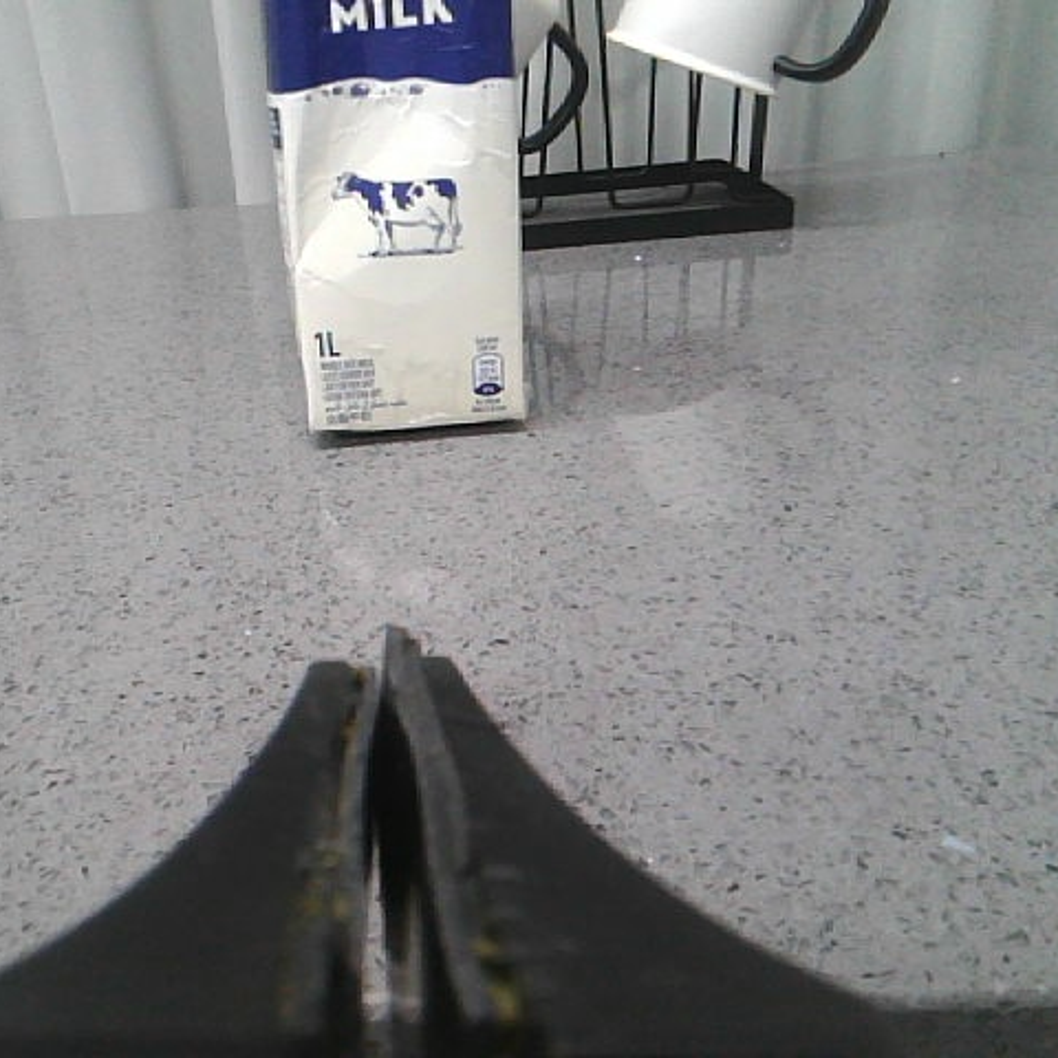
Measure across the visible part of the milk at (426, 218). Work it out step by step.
Actual span ~ 7.4 cm
Opposite edges: (281, 218), (519, 218)
Span in pixels = 519 - 281 = 238 px
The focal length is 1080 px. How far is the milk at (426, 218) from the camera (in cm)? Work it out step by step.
Depth = focal length * actual span / span in pixels = 1080 * 7.4 / 238 = 33.6 cm
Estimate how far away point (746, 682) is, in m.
0.239
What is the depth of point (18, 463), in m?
0.381
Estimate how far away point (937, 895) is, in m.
0.184
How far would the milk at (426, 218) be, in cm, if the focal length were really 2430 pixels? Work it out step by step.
Depth = focal length * actual span / span in pixels = 2430 * 7.4 / 238 = 75.6 cm
